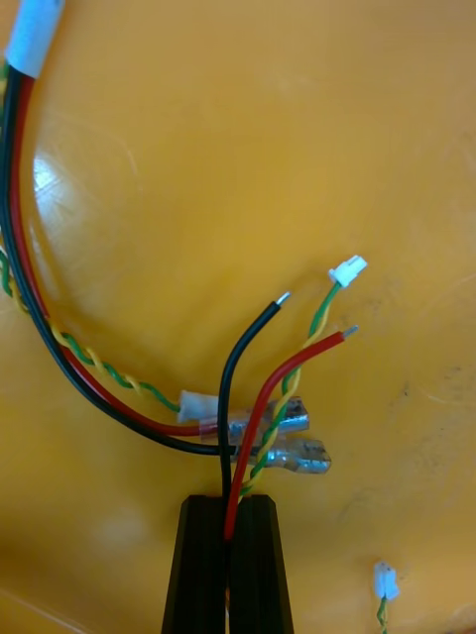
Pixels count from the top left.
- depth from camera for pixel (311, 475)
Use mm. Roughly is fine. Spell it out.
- Ninety-five millimetres
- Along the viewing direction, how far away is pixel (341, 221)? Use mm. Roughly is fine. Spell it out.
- Sixty-eight millimetres
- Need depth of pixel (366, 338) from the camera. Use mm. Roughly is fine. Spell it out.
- Seventy-eight millimetres
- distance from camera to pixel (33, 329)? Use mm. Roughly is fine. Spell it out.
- Seventy-seven millimetres
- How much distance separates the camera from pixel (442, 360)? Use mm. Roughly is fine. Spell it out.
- Eighty-one millimetres
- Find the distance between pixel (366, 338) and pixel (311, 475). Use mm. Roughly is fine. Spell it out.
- Thirty-nine millimetres
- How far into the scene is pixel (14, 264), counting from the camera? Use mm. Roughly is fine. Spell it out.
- Sixty-seven millimetres
